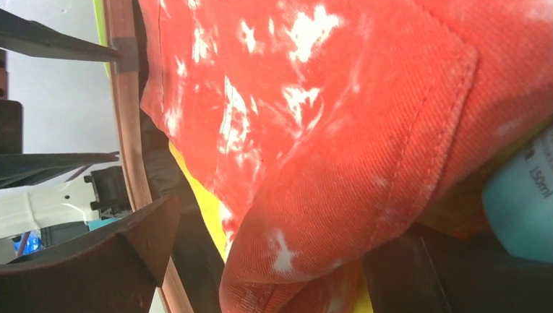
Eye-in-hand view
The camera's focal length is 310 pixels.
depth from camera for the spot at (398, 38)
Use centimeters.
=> About 8.4 cm.
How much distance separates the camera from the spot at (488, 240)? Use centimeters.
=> About 8.4 cm.
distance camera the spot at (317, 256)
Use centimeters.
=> About 9.6 cm.
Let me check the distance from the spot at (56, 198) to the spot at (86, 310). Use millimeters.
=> About 464 mm.
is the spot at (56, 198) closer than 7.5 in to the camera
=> No.
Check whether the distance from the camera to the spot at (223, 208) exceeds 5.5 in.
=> Yes.
